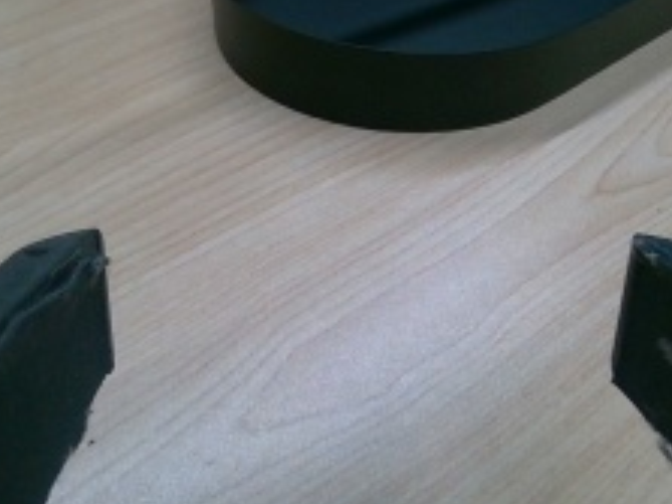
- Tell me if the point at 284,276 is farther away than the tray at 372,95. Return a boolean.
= False
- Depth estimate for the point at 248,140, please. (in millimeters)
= 216
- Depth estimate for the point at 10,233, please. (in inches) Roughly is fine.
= 7
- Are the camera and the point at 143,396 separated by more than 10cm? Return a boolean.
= True
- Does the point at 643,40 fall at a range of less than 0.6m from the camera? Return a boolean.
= True
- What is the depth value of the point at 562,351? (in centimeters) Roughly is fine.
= 16
